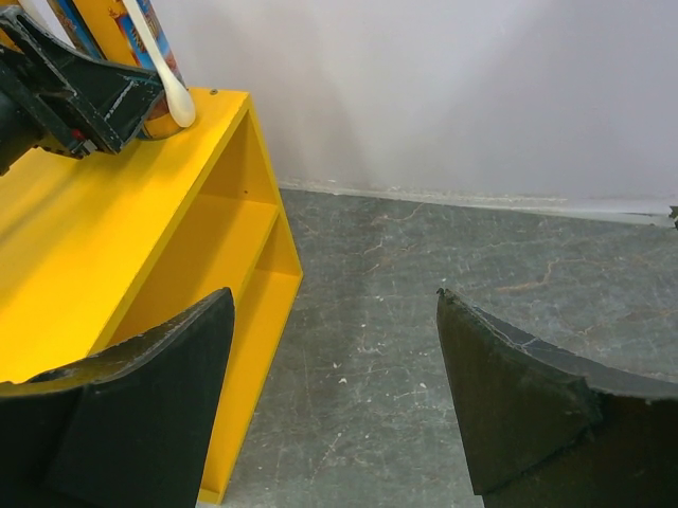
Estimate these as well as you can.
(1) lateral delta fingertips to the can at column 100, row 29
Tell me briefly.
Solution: Estimate: 6.7 in left.
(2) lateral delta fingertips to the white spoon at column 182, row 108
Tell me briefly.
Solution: Estimate: 5.2 in left.
